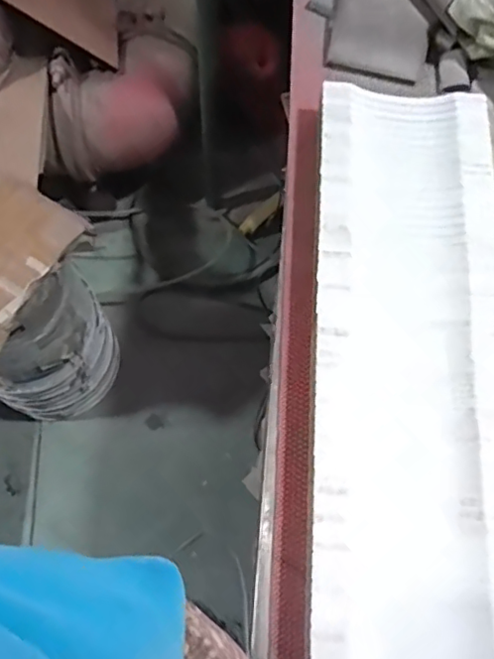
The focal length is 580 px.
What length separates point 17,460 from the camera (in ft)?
4.210

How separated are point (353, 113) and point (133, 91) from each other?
667mm

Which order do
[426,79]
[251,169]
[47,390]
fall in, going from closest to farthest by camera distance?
1. [426,79]
2. [47,390]
3. [251,169]

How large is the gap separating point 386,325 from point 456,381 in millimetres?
89

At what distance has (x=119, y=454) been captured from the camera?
4.248 feet

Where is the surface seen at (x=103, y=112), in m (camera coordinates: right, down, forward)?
(-0.281, -0.421, 1.202)

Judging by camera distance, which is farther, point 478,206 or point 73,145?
point 73,145

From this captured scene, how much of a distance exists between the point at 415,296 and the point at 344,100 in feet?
0.826

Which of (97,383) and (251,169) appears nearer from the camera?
(97,383)

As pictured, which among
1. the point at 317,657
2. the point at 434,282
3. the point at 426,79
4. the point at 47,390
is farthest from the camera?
the point at 47,390

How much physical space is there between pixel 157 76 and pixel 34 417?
75.2cm

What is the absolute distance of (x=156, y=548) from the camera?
1.217 metres

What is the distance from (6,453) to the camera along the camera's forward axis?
128.8 centimetres

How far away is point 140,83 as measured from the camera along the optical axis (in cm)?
121.5

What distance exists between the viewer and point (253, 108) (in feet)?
4.619

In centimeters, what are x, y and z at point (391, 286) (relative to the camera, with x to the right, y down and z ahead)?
(15.1, -4.3, 60.8)

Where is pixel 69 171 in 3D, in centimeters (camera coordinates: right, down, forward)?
(-37.4, -33.0, 128.2)

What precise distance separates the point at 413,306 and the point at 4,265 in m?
0.617

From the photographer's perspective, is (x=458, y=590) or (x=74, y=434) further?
(x=74, y=434)

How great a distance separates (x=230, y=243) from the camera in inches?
55.27

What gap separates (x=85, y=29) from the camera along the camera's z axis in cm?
118.0

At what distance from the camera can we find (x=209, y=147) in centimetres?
139.8

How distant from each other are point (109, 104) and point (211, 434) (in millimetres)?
704
